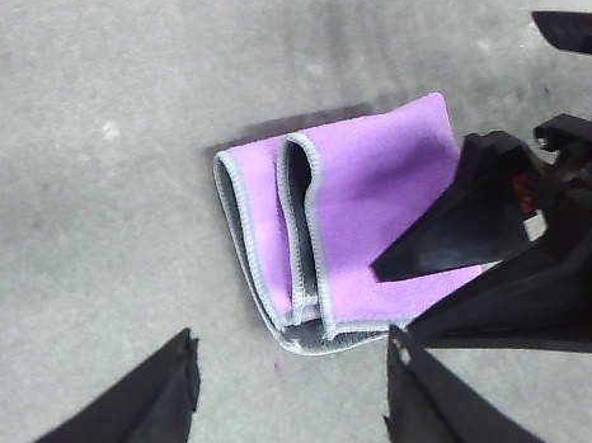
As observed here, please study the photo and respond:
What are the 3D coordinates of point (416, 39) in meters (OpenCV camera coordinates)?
(0.079, -0.119, 0.377)

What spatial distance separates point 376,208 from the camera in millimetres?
332

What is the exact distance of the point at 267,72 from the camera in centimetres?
34.0

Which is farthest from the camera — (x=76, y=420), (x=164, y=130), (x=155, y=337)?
(x=164, y=130)

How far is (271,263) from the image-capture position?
30.3 cm

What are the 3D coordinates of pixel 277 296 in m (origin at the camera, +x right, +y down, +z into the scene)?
(-0.010, 0.039, 0.302)

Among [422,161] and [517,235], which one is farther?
[422,161]

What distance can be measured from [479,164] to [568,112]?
205 millimetres

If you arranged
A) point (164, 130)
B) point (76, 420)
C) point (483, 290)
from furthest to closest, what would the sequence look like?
1. point (164, 130)
2. point (483, 290)
3. point (76, 420)

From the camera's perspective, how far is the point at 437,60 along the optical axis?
0.38 metres

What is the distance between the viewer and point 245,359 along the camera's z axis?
306 mm

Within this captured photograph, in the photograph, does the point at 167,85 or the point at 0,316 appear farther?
the point at 167,85

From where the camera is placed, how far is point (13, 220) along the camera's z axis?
282mm

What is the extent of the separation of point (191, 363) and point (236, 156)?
0.649 ft

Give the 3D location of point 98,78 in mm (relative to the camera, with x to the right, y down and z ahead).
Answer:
(-106, -77, 308)

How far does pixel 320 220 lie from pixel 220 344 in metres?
0.09

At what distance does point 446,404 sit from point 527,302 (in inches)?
4.94

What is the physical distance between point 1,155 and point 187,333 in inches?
8.11

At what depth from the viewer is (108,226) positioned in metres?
0.30

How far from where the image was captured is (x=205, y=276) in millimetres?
306

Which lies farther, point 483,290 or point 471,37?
point 471,37

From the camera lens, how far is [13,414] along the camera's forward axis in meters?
0.27
